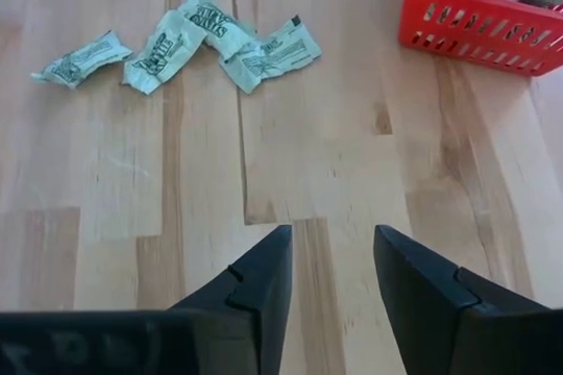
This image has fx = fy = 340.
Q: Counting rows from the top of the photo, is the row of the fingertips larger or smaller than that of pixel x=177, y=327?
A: The row number is smaller for the fingertips.
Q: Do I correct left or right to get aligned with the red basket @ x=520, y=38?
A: Right, judging by the image.
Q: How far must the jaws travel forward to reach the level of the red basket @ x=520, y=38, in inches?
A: 3.6 in more.
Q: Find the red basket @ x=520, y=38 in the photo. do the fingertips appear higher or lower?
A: The fingertips are lower in the photo.
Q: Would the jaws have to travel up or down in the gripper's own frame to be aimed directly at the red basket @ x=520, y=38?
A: Go up.
